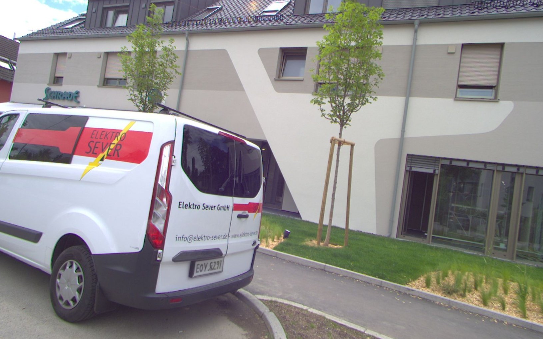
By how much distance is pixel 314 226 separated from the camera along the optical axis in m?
10.1

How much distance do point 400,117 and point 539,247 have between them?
334 inches

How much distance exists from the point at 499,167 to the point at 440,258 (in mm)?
4349

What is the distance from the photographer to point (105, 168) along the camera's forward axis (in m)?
3.04

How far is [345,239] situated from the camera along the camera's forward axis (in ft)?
26.9

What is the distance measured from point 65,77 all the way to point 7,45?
61.5 feet

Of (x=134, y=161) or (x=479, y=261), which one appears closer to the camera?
(x=134, y=161)

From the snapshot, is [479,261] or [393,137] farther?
[393,137]

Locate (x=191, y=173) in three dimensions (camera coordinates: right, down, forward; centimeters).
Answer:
(-69, 3, 285)

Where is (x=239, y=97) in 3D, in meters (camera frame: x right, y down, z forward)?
(-1.28, -2.77, 13.28)

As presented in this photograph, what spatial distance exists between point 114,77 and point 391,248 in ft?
49.7

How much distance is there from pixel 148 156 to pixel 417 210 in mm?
14742

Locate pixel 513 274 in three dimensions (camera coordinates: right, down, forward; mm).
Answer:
(4686, 1956, 6337)

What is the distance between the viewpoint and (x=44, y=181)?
3379 mm

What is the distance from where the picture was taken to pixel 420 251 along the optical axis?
797 cm

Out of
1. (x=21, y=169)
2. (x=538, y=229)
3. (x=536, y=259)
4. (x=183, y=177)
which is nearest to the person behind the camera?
(x=183, y=177)

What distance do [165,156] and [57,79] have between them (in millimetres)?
19705

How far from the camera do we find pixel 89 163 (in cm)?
314

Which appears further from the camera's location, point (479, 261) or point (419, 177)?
point (419, 177)

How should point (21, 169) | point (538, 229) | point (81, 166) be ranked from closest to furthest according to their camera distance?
point (81, 166), point (21, 169), point (538, 229)

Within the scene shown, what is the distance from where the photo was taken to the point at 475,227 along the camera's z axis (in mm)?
12942

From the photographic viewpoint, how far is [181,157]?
2858 millimetres

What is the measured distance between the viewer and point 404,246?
853 cm
